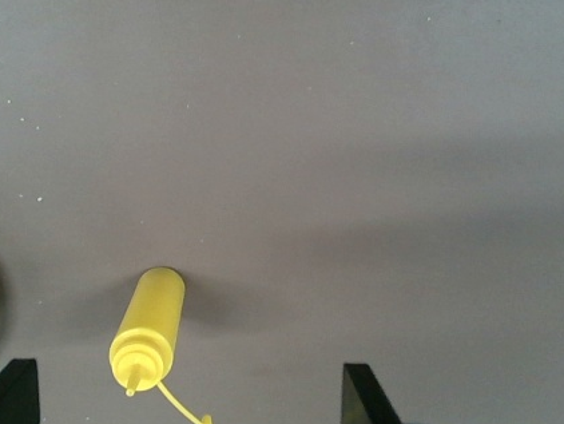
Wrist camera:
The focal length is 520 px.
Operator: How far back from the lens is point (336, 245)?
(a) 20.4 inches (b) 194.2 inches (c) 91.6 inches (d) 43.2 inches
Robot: a
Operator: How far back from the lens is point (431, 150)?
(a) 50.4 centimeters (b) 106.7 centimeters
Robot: a
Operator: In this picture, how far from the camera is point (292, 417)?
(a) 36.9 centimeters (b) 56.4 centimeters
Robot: b
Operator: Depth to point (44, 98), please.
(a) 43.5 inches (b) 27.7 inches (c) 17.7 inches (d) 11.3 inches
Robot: c
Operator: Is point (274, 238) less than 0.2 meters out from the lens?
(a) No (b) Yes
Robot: a
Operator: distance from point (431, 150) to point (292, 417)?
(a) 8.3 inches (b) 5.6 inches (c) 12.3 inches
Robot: c
